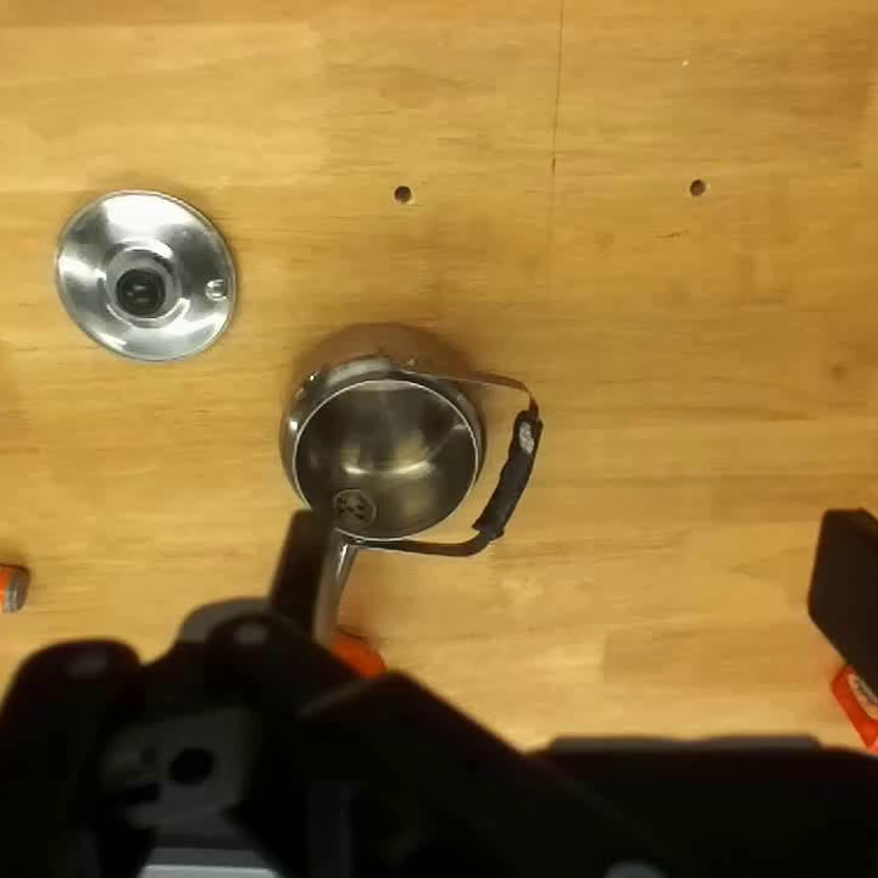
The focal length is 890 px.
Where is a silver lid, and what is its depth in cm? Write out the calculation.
Location: (144, 264)
Endpoints: (57, 276), (234, 276)
Span in the image = 234 - 57 = 177 px
Actual span ≈ 9.3 cm
Depth = focal length · actual span / span in the image = 890 · 9.3 / 177 = 46.8 cm
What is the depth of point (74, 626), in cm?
60.4
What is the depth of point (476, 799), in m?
0.079
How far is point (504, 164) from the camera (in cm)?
47.2
